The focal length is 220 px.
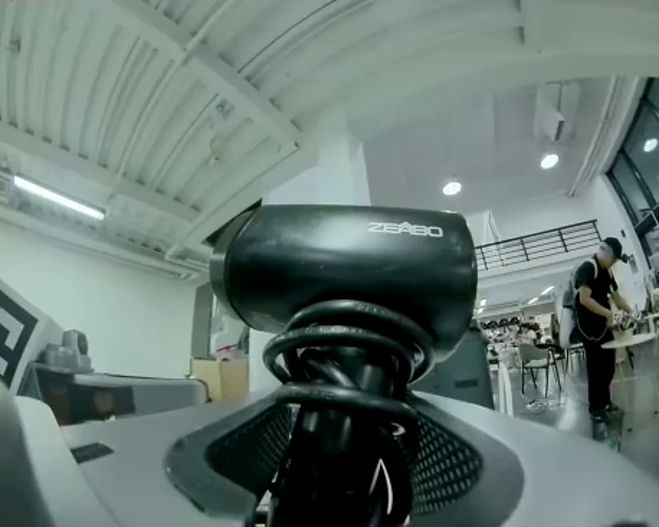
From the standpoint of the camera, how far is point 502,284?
14.977ft

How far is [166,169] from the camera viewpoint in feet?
5.946

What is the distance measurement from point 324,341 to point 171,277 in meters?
4.194

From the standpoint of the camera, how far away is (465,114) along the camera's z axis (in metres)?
3.235

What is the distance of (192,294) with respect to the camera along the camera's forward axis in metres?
3.531

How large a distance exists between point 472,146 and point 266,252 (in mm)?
5470

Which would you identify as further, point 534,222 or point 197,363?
point 534,222

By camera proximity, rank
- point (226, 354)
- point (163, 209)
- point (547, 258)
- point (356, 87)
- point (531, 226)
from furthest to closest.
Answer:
1. point (531, 226)
2. point (547, 258)
3. point (163, 209)
4. point (226, 354)
5. point (356, 87)

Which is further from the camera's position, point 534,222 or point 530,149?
point 534,222

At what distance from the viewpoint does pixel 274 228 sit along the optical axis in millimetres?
100

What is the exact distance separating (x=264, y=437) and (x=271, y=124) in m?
1.721

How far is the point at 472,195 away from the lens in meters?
5.119

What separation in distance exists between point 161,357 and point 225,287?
3.963 m

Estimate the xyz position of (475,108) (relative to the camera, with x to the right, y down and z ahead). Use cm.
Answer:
(262.7, -294.4, 308.6)

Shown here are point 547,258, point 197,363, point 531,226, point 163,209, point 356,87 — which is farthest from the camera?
point 531,226

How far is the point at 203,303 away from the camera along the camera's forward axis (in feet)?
7.243

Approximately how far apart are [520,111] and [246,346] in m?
6.051

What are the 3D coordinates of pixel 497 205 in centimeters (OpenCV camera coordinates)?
(472.1, -175.4, 511.0)

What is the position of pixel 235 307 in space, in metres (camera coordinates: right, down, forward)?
(-0.047, 0.021, 0.103)

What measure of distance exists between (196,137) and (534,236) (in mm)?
7131

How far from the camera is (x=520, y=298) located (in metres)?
4.992

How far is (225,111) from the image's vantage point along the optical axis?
4.623 ft

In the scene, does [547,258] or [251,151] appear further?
[547,258]
